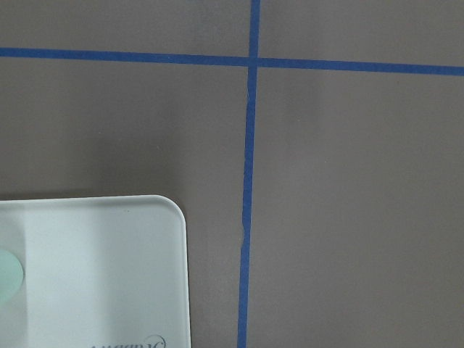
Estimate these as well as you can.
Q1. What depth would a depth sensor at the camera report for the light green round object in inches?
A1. Approx. 14.8 in.

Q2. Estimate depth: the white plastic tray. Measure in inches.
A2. Approx. 14.9 in.

